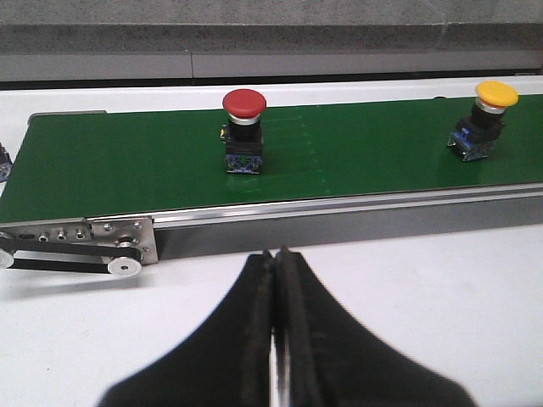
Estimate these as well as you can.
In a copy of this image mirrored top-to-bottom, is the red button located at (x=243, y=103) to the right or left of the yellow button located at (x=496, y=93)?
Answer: left
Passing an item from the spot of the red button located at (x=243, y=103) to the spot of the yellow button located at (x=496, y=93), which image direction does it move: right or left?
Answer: right
